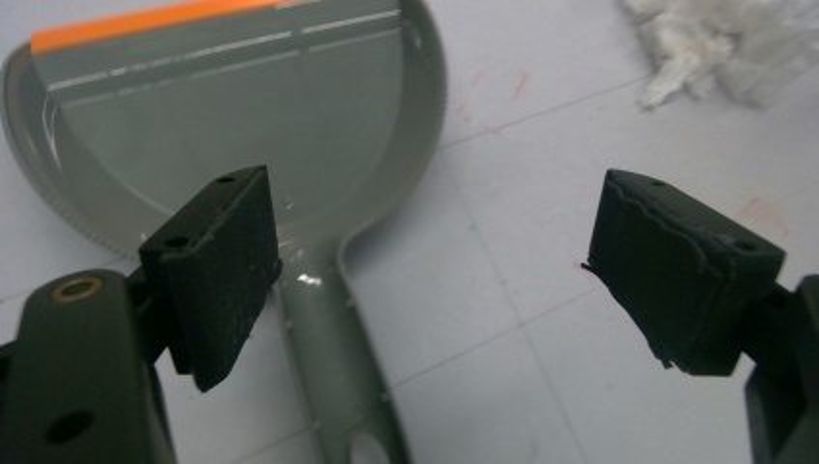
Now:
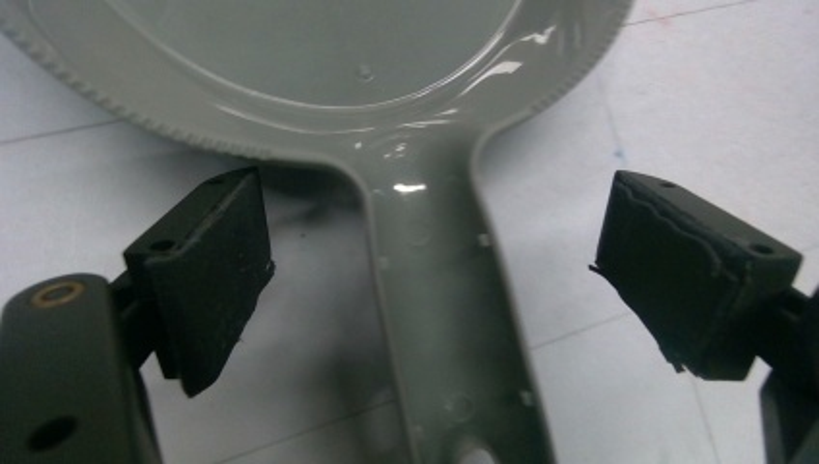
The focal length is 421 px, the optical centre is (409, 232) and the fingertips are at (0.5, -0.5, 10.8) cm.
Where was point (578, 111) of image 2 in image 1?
[439, 202]
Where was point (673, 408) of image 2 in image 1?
[536, 406]
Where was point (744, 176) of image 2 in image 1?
[570, 229]
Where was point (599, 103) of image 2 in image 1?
[455, 195]
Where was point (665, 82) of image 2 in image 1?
[501, 172]
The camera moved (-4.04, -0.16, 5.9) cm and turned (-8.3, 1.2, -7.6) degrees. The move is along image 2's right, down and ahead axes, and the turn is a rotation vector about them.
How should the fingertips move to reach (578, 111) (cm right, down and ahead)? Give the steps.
Same point in image 1: (439, 202)
Lens distortion: small
With the camera's turn undone = (439, 202) rotated by (8.3, -1.2, 7.6) degrees = (439, 144)
Shift in x = 439 - 578 = -139 px
Pixels from centre = 439 - 409 = 30 px
Depth = (focal length * move right - pixels from centre * move ahead) / shift = (421 * (-4.04) - 30 * 5.9) / (-139) = (-1700.84 - 177) / (-139) = -1877.84 / (-139) = 13.5 cm
Right of the camera = (x - centre x) * depth / focal length = (578 - 409) * 13.5 / 421 = 5.4 cm
Down from the camera = (y - centre y) * depth / focal length = (111 - 232) * 13.5 / 421 = -3.9 cm
From the fingertips = (right, down, depth) - fingertips = (5.4, -3.9, 13.5) - (0.5, -0.5, 10.8) = (4.9, -3.4, 2.7) cm
Would the fingertips close on that exact spot? no
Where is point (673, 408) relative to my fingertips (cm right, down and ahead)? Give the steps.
Same point in image 1: (536, 406)
Lens distortion: small
With the camera's turn undone = (536, 406) rotated by (8.3, -1.2, 7.6) degrees = (502, 351)
Shift in x = 502 - 673 = -171 px
Pixels from centre = 502 - 409 = 93 px
Depth = (focal length * move right - pixels from centre * move ahead) / shift = (421 * (-4.04) - 93 * 5.9) / (-171) = (-1700.84 - 548.7) / (-171) = -2249.54 / (-171) = 13.2 cm
Right of the camera = (x - centre x) * depth / focal length = (673 - 409) * 13.2 / 421 = 8.3 cm
Down from the camera = (y - centre y) * depth / focal length = (408 - 232) * 13.2 / 421 = 5.5 cm
From the fingertips = (right, down, depth) - fingertips = (8.3, 5.5, 13.2) - (0.5, -0.5, 10.8) = (7.8, 6.0, 2.4) cm
Would the fingertips close on that exact spot? no
